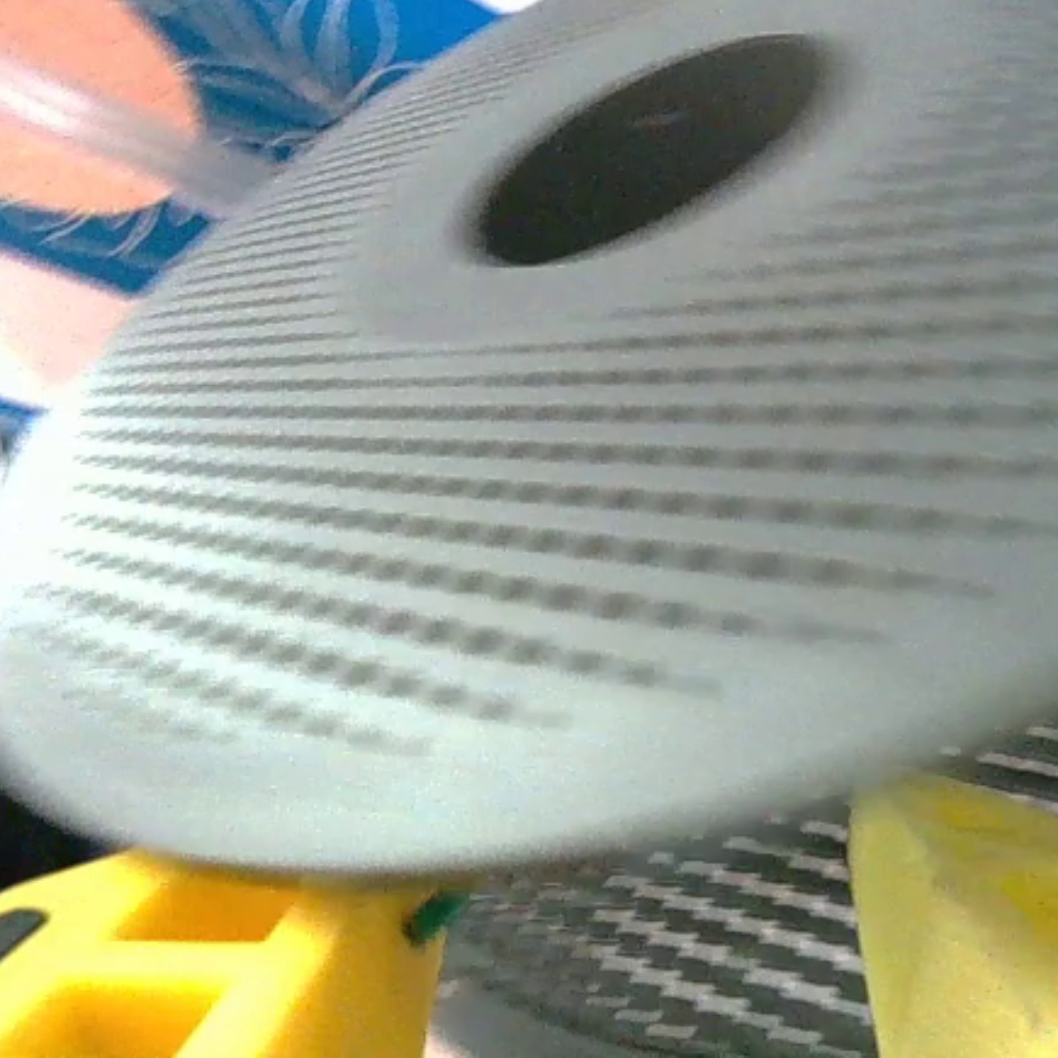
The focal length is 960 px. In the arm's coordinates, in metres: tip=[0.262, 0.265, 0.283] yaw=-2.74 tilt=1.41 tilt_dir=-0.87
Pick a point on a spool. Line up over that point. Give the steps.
Spool: at (672, 451)
Spot straight below the gripper: (653, 815)
Offset right in the picture ~ 0.037 m
Offset up in the picture ~ 0.009 m
Picture right, in the arm's axes = (cos(yaw), sin(yaw)) = (cos(-2.74), sin(-2.74)) = (-0.920, -0.391)
Picture up, in the arm's axes = (-sin(yaw), cos(yaw)) = (0.391, -0.920)
Move = offset right * picture right + offset up * picture up = 0.037 * (-0.920, -0.391) + 0.009 * (0.391, -0.920) = (-0.031, -0.023) m
Goal = tip + move = (0.262, 0.265) + (-0.031, -0.023) = (0.231, 0.242) m
Distance to move = sqrt((-0.031)**2 + (-0.023)**2) = 0.039 m
Lined up before moving (within 0.02 m)? 0.039 >= 0.02, so no
